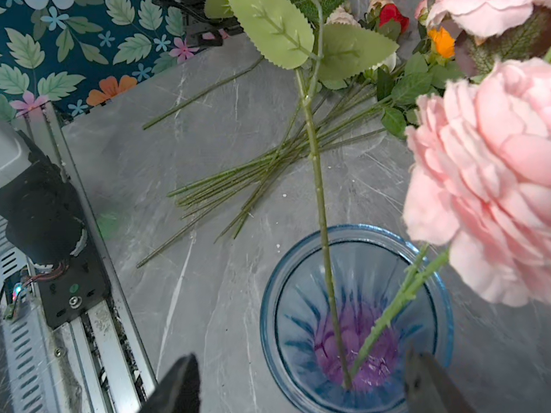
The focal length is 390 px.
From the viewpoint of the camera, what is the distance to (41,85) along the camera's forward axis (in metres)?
0.710

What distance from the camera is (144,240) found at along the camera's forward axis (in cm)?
53.7

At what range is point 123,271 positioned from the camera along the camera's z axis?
0.518 m

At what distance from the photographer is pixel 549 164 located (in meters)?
0.103

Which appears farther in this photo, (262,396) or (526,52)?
(262,396)

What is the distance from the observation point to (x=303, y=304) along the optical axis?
0.249 metres

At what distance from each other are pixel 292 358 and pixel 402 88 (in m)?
0.430

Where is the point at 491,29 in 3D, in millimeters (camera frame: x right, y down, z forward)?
(87, -66, 144)

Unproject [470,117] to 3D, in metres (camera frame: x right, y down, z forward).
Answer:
(0.062, -0.027, 0.118)

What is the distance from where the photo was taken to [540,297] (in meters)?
0.124

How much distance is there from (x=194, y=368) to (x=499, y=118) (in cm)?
10.6

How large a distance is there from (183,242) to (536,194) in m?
0.460

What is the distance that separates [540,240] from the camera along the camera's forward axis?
112mm

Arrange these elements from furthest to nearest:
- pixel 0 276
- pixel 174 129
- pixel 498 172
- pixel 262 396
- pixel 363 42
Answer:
pixel 174 129 → pixel 0 276 → pixel 262 396 → pixel 363 42 → pixel 498 172

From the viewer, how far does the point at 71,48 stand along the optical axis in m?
0.695

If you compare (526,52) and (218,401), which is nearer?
(526,52)

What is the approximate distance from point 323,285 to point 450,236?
0.131 m

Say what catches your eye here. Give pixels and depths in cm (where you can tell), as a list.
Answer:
- pink peony stem (521, 174): 10.8 cm
- blue-and-purple glass vase (357, 326)
